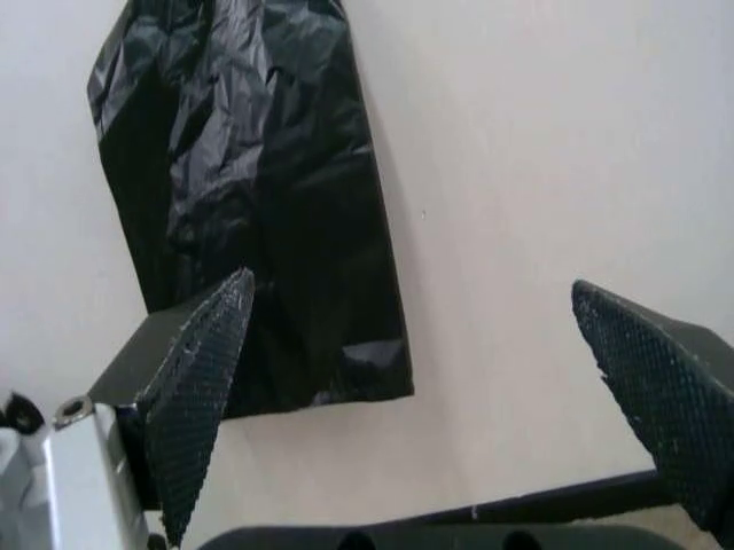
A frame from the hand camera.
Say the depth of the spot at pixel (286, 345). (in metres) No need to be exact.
The spot at pixel (286, 345) sits about 0.46 m away.
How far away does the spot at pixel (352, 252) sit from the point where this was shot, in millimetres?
Maybe 403 mm.
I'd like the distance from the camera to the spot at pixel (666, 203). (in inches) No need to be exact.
19 in from the camera.
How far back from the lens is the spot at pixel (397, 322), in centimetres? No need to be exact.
That's 40 cm.
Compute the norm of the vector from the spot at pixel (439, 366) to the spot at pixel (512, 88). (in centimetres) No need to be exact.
Straight line: 30 cm.
